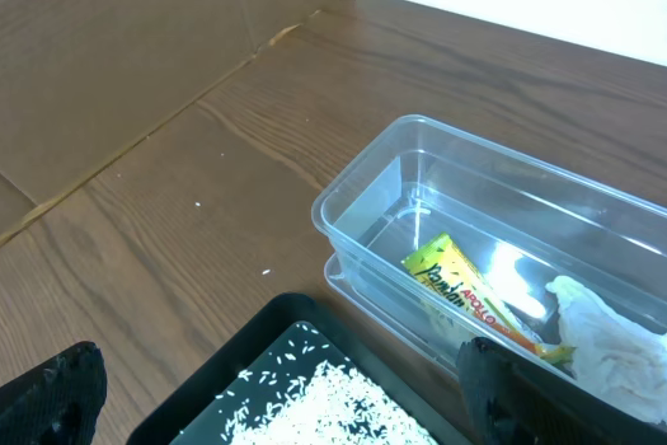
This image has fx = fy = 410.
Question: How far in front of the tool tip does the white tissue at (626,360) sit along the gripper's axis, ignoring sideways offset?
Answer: 128 millimeters

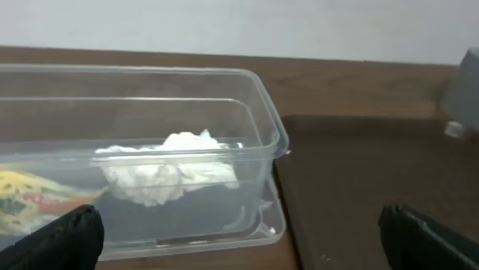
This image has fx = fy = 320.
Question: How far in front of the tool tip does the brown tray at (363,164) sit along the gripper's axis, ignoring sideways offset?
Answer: 240 millimeters

